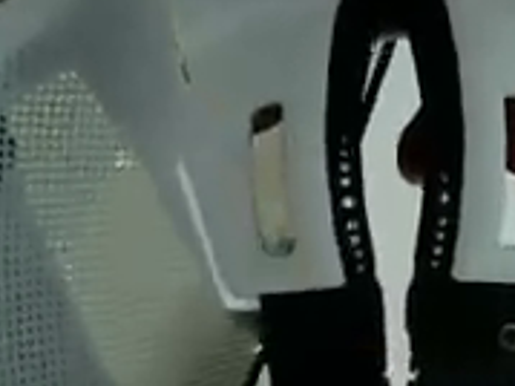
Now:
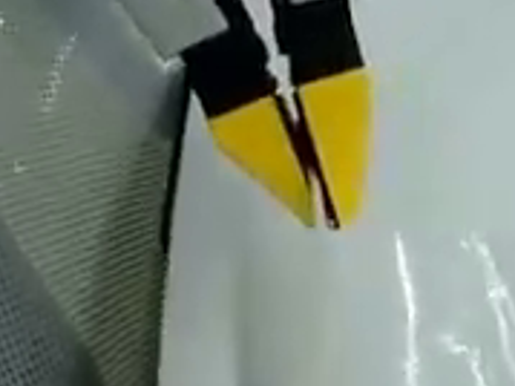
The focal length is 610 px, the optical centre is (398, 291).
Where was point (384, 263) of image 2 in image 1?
out of view
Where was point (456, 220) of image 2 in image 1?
out of view
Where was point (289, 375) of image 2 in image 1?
out of view
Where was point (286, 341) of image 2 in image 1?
out of view
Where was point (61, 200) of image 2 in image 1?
out of view
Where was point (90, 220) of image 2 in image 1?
out of view
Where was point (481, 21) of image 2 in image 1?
out of view
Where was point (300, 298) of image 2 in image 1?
out of view
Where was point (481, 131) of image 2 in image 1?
out of view
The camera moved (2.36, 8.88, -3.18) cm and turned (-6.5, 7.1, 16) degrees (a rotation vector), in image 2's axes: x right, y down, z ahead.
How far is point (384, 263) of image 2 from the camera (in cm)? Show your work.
Match in image 1: out of view, so can't triangulate
Depth ≈ 25.4 cm
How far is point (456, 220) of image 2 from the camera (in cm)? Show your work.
Match in image 1: out of view, so can't triangulate
Depth ≈ 27.0 cm
